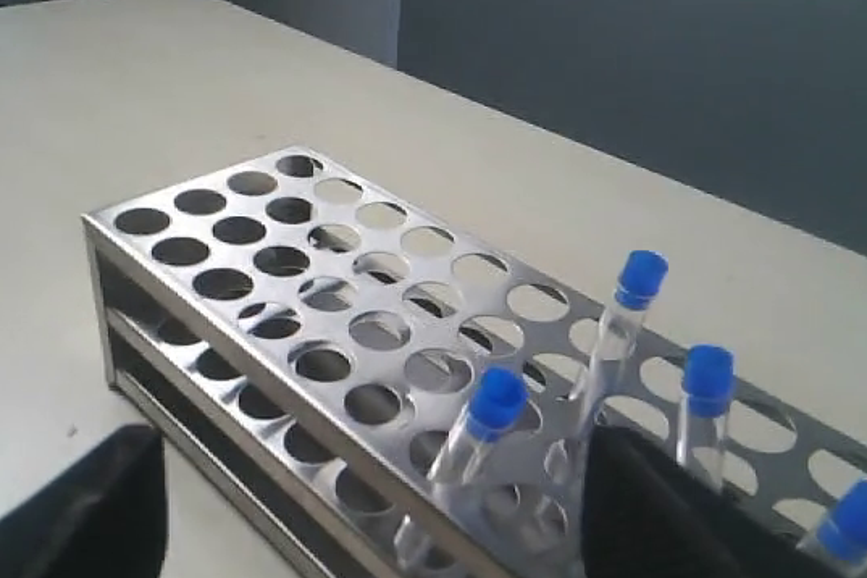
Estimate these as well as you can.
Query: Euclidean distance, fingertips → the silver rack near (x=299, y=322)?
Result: approximately 0.147m
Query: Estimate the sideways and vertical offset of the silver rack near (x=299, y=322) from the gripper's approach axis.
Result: left: 0.025m and down: 0.037m
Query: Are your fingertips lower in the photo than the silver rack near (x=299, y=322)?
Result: yes
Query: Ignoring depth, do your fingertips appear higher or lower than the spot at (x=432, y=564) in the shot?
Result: higher
